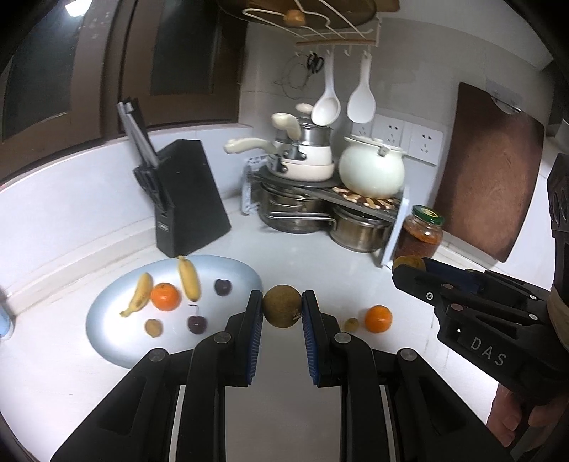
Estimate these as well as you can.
nearer to lens (the surface at (x=171, y=164) / the surface at (x=342, y=236)) = the surface at (x=171, y=164)
camera range to the surface at (x=255, y=160) = 54.4cm
sensor-to-surface at (x=375, y=299) distance = 37.7cm
